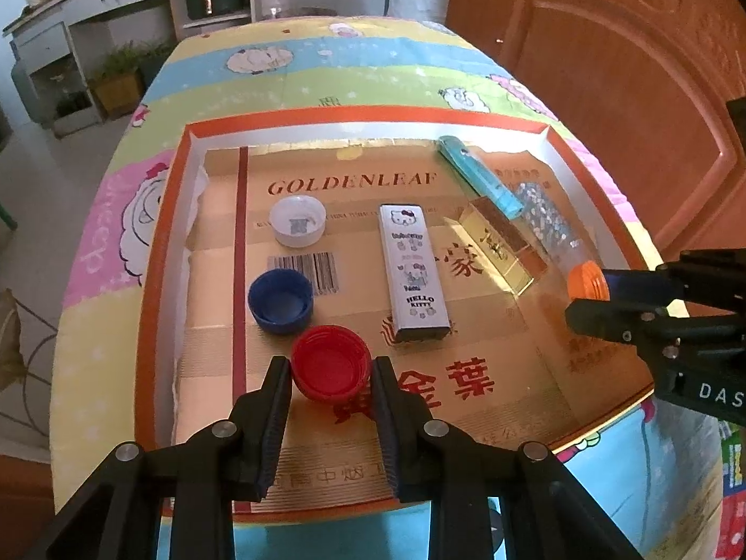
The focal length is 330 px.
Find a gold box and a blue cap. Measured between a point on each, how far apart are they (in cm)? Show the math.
Gold box: at (497, 237), depth ≈ 17.0 cm
Blue cap: at (281, 294), depth ≈ 15.6 cm
Offset across the image ≈ 12.2 cm
Depth offset = 17.0 − 15.6 = 1.4 cm
Distance = √(offset across the image² + depth offset²) = √(12.2² + 1.4²) = 12.3 cm
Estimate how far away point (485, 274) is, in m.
0.176
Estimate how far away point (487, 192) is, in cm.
19.8
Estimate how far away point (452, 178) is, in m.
0.217
